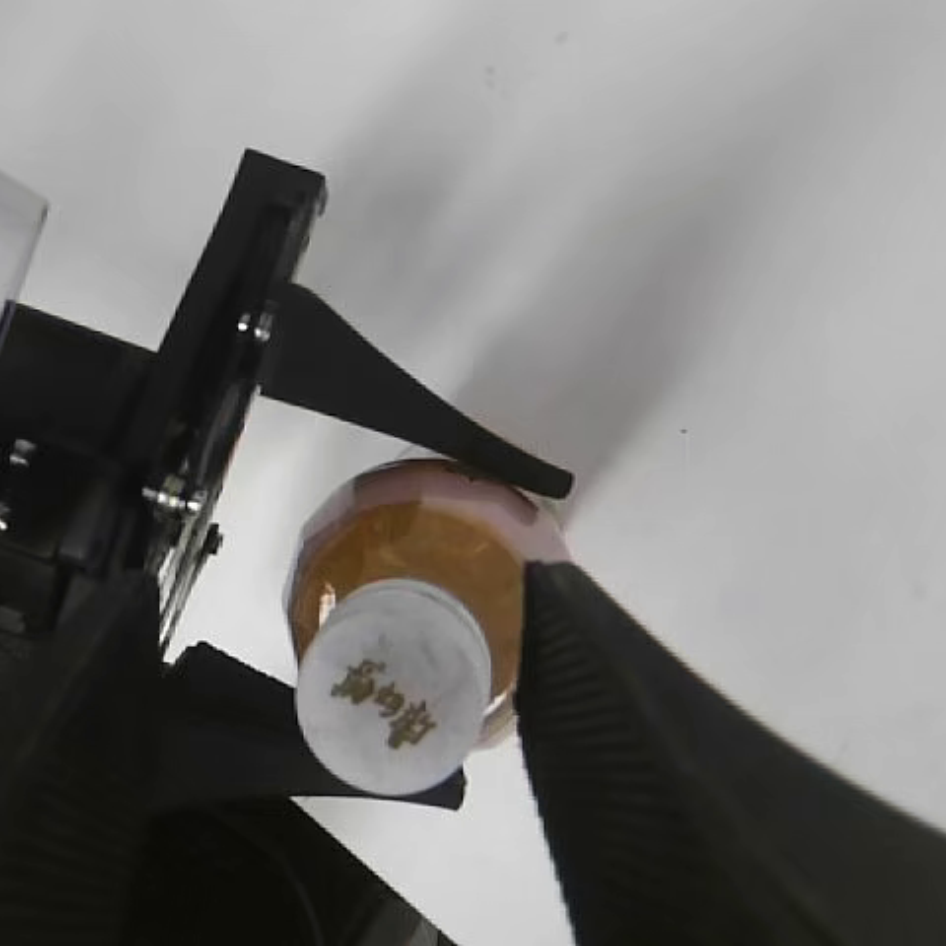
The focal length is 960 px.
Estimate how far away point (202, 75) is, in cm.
38.8
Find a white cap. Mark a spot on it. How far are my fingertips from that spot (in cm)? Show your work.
Where the fingertips would meet: pixel (341, 639), depth ≈ 12.1 cm
White cap: pixel (393, 694), depth ≈ 14.9 cm
Forward = object depth − fingertip depth = 14.9 − 12.1 = 2.8 cm
Right of the fingertips ≈ 0.8 cm
Down from the fingertips ≈ 1.4 cm
Straight-line distance = √(forward² + right² + down²) = √(2.8² + 0.8² + 1.4²) = 3.2 cm
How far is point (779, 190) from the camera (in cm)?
34.6
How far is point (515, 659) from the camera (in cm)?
18.4
